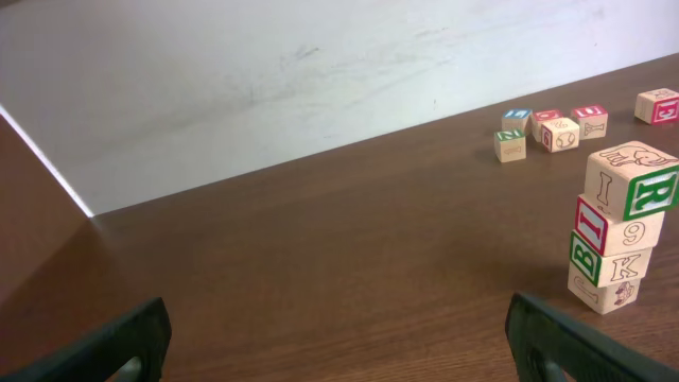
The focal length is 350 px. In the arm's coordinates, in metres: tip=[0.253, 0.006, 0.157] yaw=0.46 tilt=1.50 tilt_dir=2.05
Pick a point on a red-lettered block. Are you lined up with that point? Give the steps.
Red-lettered block: at (616, 237)
Spot straight below the gripper: below the picture
Error right in the picture ≈ 0.144 m
Error up in the picture ≈ 0.097 m
Picture right, in the arm's axes = (cos(yaw), sin(yaw)) = (cos(0.46), sin(0.46)) = (0.896, 0.444)
Picture up, in the arm's axes = (-sin(yaw), cos(yaw)) = (-0.444, 0.896)
Move = error right · picture right + error up · picture up = 0.144 · (0.896, 0.444) + 0.097 · (-0.444, 0.896) = (0.086, 0.151) m
New position = tip + move = (0.253, 0.006) + (0.086, 0.151) = (0.339, 0.157) m
Distance to move = √(0.086² + 0.151²) = 0.174 m
Lined up (within 0.02 m)? 0.174 ≥ 0.02, so no
